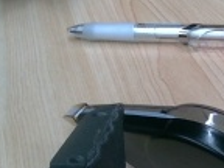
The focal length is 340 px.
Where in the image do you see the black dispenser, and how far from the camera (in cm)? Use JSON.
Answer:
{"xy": [202, 156], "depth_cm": 9.2}

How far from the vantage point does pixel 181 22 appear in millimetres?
218

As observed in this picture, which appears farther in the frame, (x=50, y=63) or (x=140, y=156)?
(x=50, y=63)

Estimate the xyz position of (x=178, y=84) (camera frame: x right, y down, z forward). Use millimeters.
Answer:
(36, 0, 182)

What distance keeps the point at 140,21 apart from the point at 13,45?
97 mm

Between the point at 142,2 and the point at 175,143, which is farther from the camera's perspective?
the point at 142,2

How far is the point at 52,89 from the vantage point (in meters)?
0.218

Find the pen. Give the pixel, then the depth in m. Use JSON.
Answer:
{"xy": [184, 36], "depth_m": 0.198}

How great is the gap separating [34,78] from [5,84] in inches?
0.84

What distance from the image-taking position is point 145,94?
0.187m

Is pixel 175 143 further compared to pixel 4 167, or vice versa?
pixel 4 167

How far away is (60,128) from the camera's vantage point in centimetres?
19.2

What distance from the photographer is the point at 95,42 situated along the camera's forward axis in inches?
9.27

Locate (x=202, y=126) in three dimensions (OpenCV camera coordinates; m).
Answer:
(0.026, 0.012, 0.093)

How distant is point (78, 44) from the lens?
9.49 inches

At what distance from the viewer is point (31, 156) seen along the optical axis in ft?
0.610

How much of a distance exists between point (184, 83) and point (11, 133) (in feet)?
0.332

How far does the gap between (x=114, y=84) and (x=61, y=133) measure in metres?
0.040

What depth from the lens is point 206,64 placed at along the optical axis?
0.608 ft
